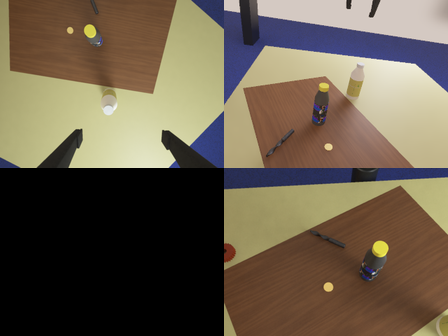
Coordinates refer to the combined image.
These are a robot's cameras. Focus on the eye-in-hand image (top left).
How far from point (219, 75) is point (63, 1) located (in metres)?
0.687

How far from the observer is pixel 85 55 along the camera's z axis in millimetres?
443

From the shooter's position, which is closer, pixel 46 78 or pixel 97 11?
pixel 97 11

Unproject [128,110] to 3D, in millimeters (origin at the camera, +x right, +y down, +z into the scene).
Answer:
(73, 118, 492)

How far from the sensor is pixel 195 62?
17.70 inches

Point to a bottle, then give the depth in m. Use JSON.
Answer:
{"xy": [108, 101], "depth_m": 0.344}

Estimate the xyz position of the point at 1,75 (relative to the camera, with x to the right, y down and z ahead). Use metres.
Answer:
(-0.464, -0.037, 0.458)

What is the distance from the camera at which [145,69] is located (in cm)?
45.5

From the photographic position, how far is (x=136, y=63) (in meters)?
0.449

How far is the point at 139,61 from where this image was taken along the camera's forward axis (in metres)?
0.448

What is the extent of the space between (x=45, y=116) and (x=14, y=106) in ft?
0.457

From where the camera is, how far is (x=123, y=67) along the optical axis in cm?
45.3

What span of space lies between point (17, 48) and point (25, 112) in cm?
27.9

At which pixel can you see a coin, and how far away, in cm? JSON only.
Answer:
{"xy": [70, 30], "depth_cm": 42.2}

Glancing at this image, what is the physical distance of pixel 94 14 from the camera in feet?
1.354

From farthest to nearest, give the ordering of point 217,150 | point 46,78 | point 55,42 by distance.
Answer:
1. point 217,150
2. point 46,78
3. point 55,42

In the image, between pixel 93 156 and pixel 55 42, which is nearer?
pixel 55 42

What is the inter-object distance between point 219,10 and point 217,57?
1049 millimetres

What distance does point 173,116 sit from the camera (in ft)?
1.635
